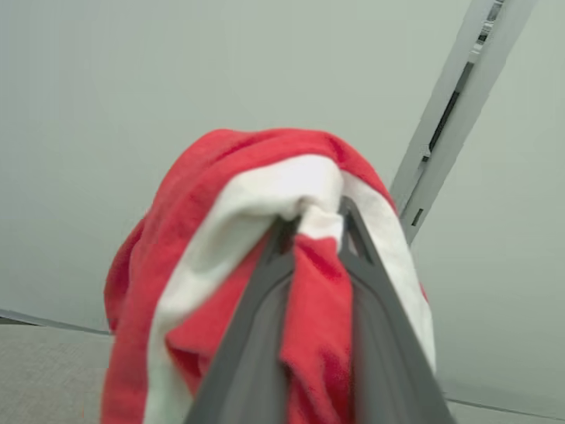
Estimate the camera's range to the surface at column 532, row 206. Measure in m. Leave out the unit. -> 0.612
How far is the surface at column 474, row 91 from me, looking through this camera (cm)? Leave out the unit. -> 53.4
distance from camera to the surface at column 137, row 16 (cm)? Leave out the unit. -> 51.1
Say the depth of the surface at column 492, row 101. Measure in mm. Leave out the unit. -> 538
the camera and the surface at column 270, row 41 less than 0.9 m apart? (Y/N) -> Y.
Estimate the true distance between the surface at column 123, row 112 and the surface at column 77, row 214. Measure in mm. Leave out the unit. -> 203
